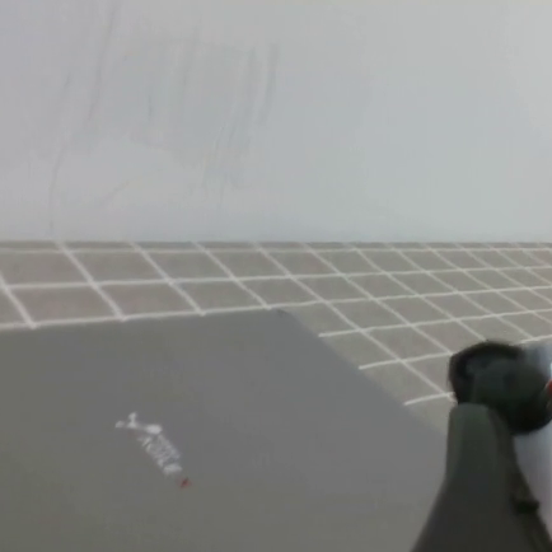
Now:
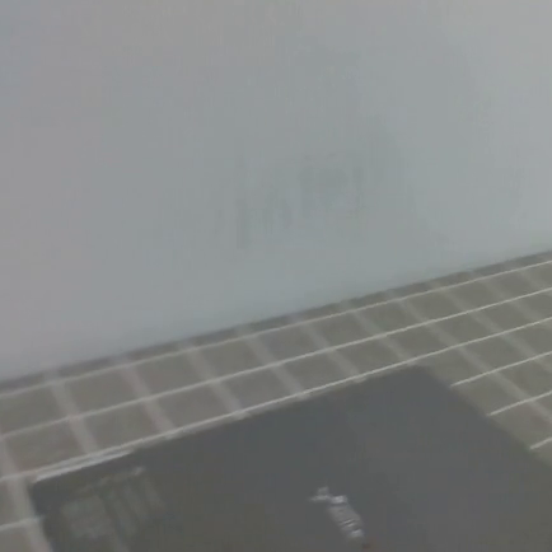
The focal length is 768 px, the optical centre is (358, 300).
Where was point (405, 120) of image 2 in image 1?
[295, 33]
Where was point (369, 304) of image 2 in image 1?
[223, 250]
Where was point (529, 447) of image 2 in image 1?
[403, 402]
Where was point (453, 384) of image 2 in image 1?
[320, 334]
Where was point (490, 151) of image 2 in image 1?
[380, 104]
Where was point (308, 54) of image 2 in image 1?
out of view
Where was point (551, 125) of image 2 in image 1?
[445, 94]
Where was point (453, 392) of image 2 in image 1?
[319, 341]
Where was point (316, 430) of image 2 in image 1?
[140, 353]
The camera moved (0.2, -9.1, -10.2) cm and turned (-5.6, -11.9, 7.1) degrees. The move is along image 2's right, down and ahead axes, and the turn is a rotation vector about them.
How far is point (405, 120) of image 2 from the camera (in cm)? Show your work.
Same point in image 1: (295, 33)
Lens distortion: small
With the camera's turn undone = (295, 33) rotated by (5.6, 11.9, -7.1) degrees = (417, -54)
Shift in y = -54 - 120 = -174 px
Pixels from centre = -54 - 300 = -354 px
Depth = (focal length * move down - pixels from centre * move ahead) / shift = (768 * (-9.1) - (-354) * (-10.2)) / (-174) = (-6988.8 - 3610.8) / (-174) = -10599.6 / (-174) = 60.9 cm
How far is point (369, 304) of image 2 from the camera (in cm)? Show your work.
Same point in image 1: (223, 250)
Lens distortion: small
With the camera's turn undone = (223, 250) rotated by (5.6, 11.9, -7.1) degrees = (373, 182)
Shift in y = 182 - 304 = -122 px
Pixels from centre = 182 - 300 = -118 px
Depth = (focal length * move down - pixels from centre * move ahead) / shift = (768 * (-9.1) - (-118) * (-10.2)) / (-122) = (-6988.8 - 1203.6) / (-122) = -8192.4 / (-122) = 67.2 cm
